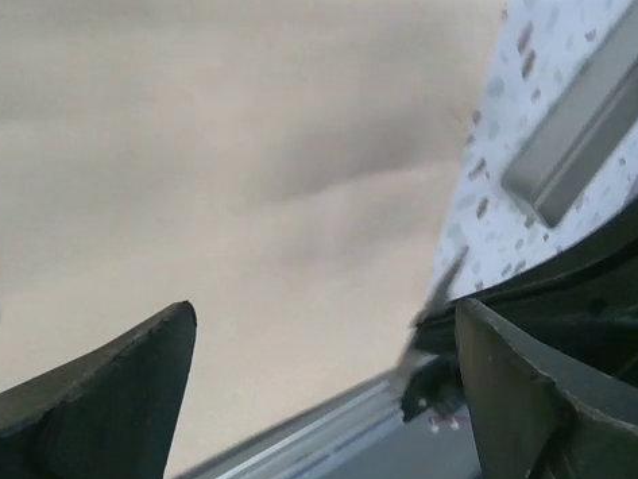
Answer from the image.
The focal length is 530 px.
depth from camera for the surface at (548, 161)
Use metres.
It's 0.393 metres away.
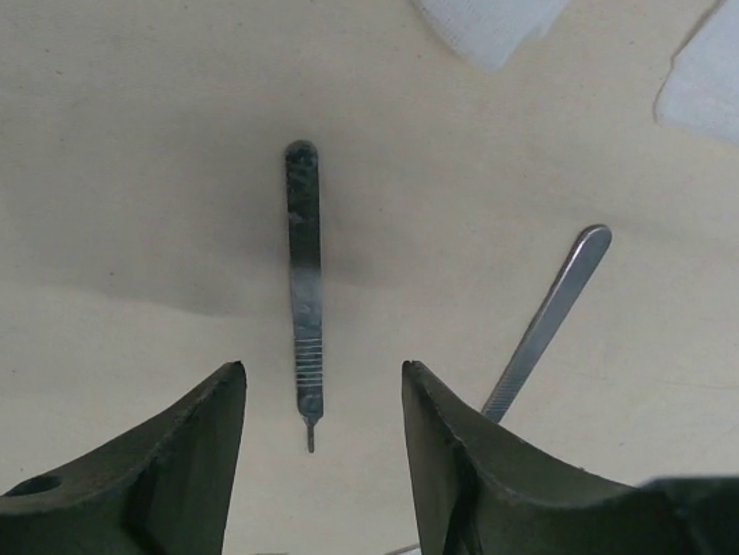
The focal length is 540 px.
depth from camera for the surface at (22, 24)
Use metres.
It's 0.115 metres away.
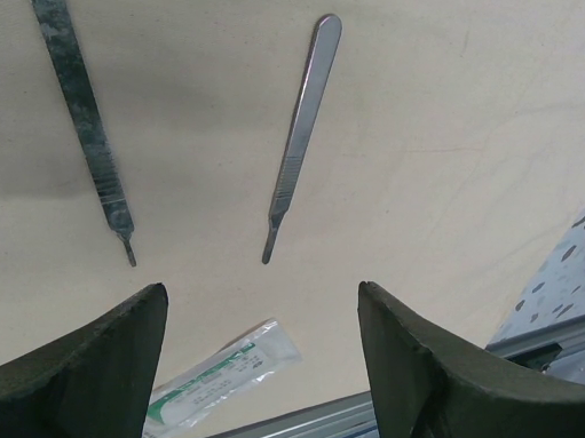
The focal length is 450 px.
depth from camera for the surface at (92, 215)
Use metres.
It's 0.175 metres away.
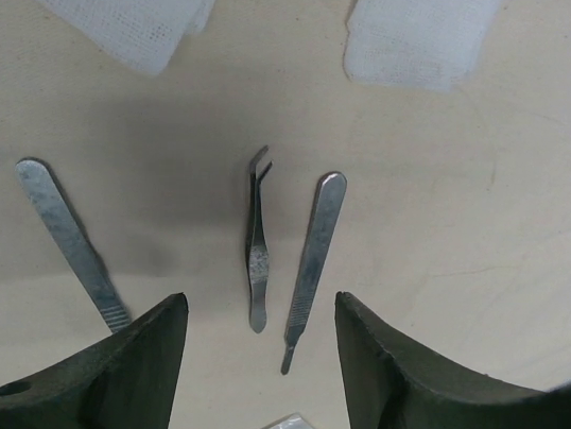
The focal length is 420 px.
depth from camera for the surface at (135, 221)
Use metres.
It's 0.140 metres away.
